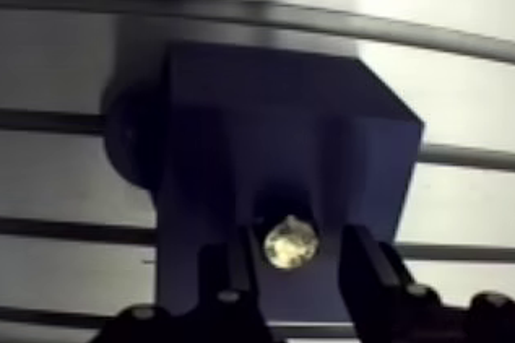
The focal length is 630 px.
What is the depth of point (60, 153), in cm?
24.9
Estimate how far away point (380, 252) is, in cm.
15.8
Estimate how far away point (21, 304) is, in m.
0.284
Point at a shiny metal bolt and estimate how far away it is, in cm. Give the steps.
Location: (291, 241)
Edges: (270, 261), (313, 226)
Size in pixels = √((313 − 270)² + (261 − 226)²) = 55 px
Real size ≈ 1.6 cm
Depth = focal length × real size / size in pixels = 630 × 1.6 / 55 = 18.3 cm
